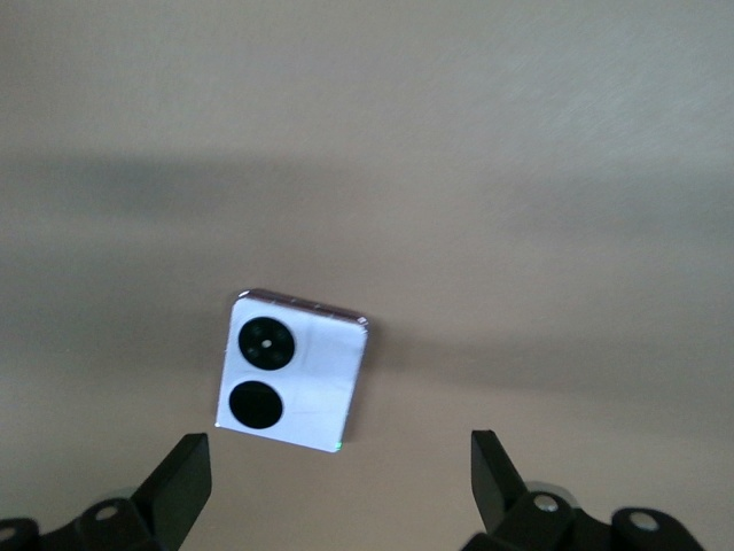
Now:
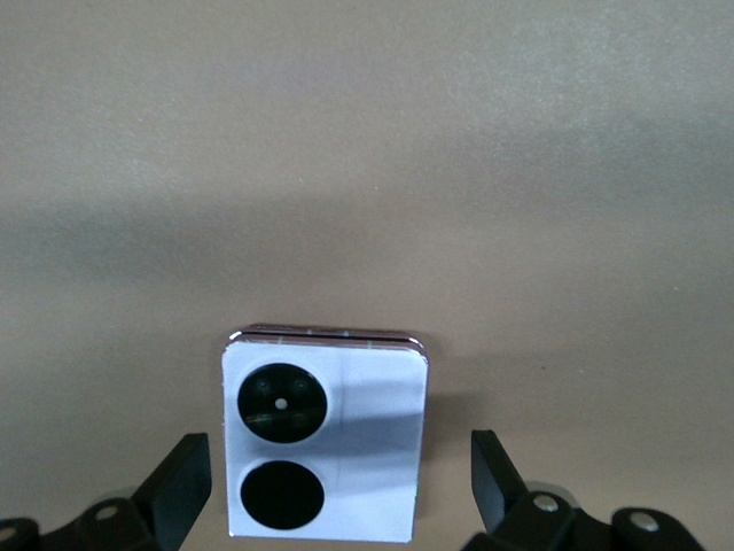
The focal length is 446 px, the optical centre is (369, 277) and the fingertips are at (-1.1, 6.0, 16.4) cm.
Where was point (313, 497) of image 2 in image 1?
[276, 409]
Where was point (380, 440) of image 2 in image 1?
[326, 379]
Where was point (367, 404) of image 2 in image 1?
[322, 355]
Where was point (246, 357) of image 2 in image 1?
[248, 309]
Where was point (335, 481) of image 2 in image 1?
[292, 401]
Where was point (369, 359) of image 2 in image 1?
[328, 326]
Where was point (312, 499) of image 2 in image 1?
[275, 411]
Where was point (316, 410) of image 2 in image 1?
[288, 352]
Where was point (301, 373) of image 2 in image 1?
[282, 326]
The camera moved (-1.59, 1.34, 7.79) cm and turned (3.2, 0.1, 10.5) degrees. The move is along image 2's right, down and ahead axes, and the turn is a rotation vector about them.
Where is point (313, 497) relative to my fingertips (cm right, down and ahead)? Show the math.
Match in image 1: (276, 409)
Lens distortion: small
Without the rotation = (276, 409) rotated by (-3.2, -0.1, -10.5) degrees = (302, 452)
Shift in y = 452 - 497 = -45 px
Pixels from centre = 452 - 277 = 175 px
Depth = (focal length · move down - pixels from centre · move ahead) / shift = (446 · 1.34 - 175 · 7.79) / (-45) = (597.64 - 1363.25) / (-45) = -765.61 / (-45) = 17.0 cm
Right of the camera = (x - centre x) · depth / focal length = (313 - 369) · 17.0 / 446 = -2.1 cm
Down from the camera = (y - centre y) · depth / focal length = (497 - 277) · 17.0 / 446 = 8.4 cm
From the fingertips = (right, down, depth) - fingertips = (-2.1, 8.4, 17.0) - (-1.1, 6.0, 16.4) = (-1.0, 2.4, 0.6) cm
Between the fingers? no
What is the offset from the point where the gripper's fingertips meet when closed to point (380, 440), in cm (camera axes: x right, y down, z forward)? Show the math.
Match in image 1: (326, 379)
Lens distortion: small
Without the rotation = (326, 379) rotated by (-3.2, -0.1, -10.5) degrees = (346, 412)
Shift in x = 346 - 380 = -34 px
Pixels from centre = 346 - 369 = -23 px
Depth = (focal length · move right - pixels from centre · move ahead) / shift = (446 · (-1.59) - (-23) · 7.79) / (-34) = (-709.14 - (-179.17)) / (-34) = -529.97 / (-34) = 15.6 cm
Right of the camera = (x - centre x) · depth / focal length = (380 - 369) · 15.6 / 446 = 0.4 cm
Down from the camera = (y - centre y) · depth / focal length = (440 - 277) · 15.6 / 446 = 5.7 cm
From the fingertips = (right, down, depth) - fingertips = (0.4, 5.7, 15.6) - (-1.1, 6.0, 16.4) = (1.5, -0.3, -0.8) cm
Between the fingers? yes
